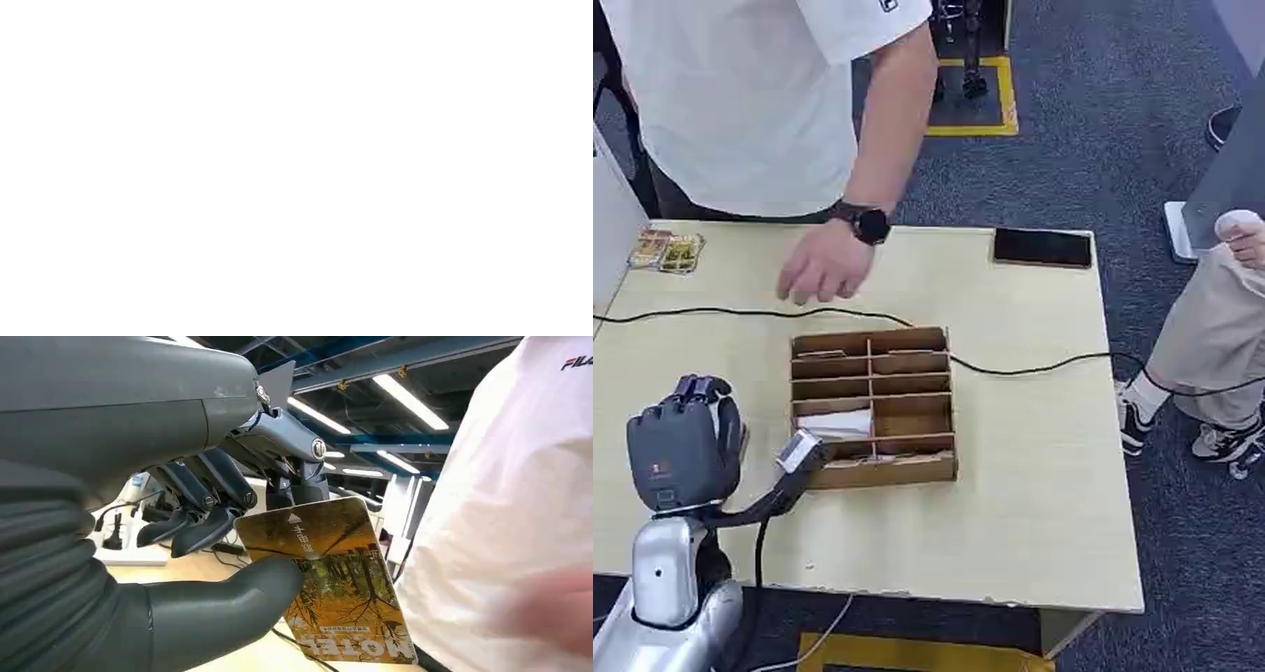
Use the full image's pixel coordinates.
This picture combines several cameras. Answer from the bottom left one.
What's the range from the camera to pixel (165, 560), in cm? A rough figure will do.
roughly 69cm
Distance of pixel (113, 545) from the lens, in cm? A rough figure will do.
roughly 61cm
